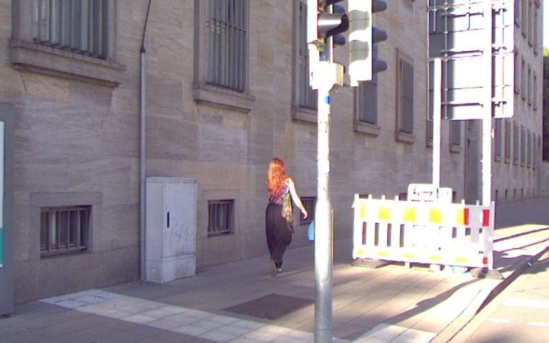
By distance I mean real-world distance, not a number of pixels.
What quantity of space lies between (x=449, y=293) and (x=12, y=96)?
5725mm

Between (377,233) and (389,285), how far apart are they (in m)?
7.10

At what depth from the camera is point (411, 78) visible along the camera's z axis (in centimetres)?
1995

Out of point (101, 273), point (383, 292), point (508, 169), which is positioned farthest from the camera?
point (508, 169)

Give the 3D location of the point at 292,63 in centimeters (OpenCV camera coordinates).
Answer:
(34, -193, 1293)

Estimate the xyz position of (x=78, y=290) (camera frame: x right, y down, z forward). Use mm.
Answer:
(-2186, 1276, 7686)

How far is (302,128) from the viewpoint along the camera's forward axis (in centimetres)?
1339

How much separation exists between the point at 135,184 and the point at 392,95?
11159 millimetres

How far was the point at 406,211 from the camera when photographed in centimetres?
1097

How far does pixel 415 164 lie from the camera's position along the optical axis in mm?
20577

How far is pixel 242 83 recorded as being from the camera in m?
11.0

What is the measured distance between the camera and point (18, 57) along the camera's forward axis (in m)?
6.96

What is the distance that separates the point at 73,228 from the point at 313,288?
3069mm

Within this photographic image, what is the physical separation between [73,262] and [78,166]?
3.39 ft

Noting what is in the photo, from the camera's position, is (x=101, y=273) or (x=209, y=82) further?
(x=209, y=82)

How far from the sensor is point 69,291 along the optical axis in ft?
25.0

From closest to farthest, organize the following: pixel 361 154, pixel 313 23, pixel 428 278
pixel 313 23, pixel 428 278, pixel 361 154

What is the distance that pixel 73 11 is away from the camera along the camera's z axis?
7573mm

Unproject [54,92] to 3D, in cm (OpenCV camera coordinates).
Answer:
(-239, -82, 750)

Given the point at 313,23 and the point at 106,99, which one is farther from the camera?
the point at 106,99

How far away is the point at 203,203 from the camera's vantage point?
10.2 m

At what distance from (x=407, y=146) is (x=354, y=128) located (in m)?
4.39

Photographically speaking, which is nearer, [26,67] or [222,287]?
[26,67]
